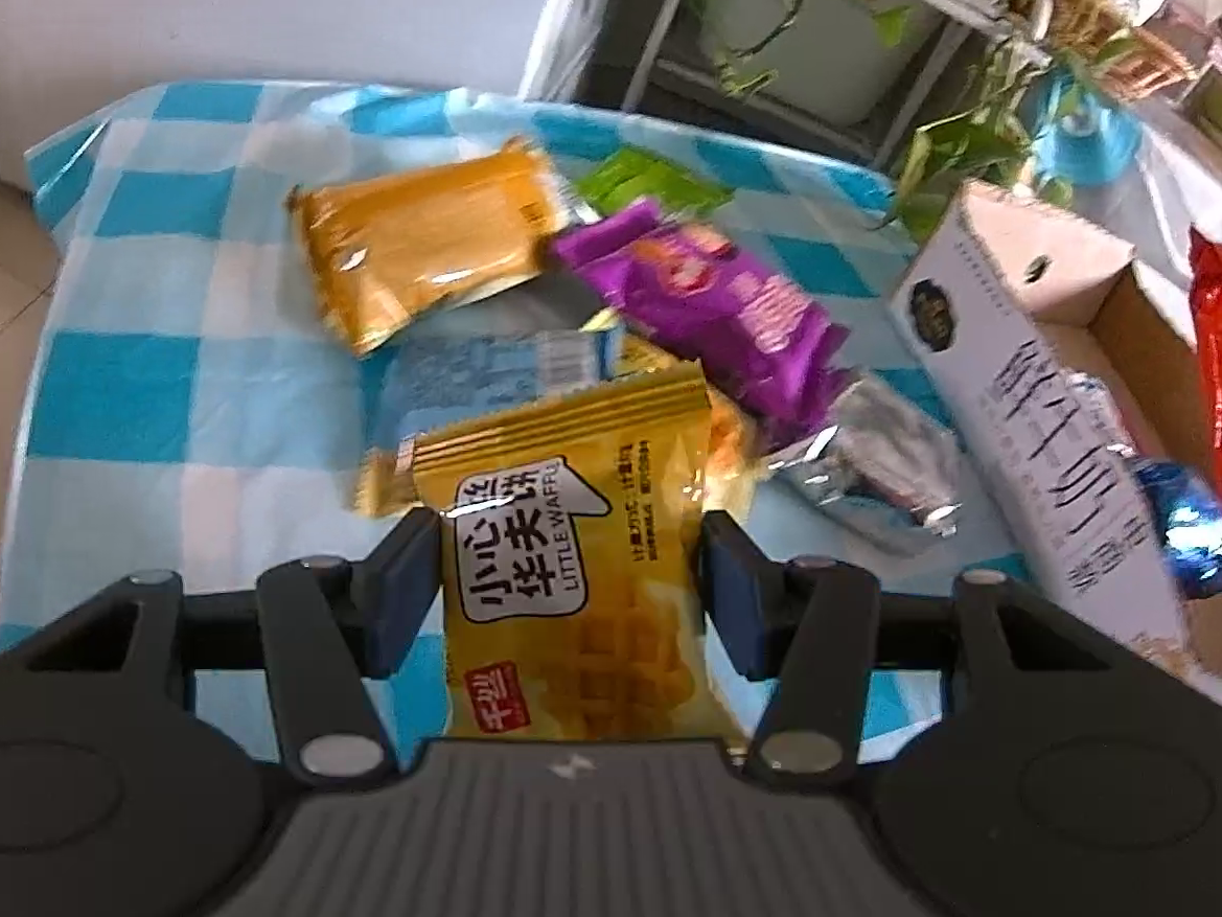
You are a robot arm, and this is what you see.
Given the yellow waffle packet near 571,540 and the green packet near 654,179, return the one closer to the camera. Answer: the yellow waffle packet
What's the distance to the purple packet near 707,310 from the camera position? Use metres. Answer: approx. 0.281m
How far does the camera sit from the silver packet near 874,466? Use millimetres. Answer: approx. 267mm
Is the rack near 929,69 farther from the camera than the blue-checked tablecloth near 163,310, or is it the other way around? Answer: the rack
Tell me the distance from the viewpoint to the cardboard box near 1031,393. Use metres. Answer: approx. 0.300m
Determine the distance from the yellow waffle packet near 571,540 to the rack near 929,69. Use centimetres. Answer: approx. 65.9cm
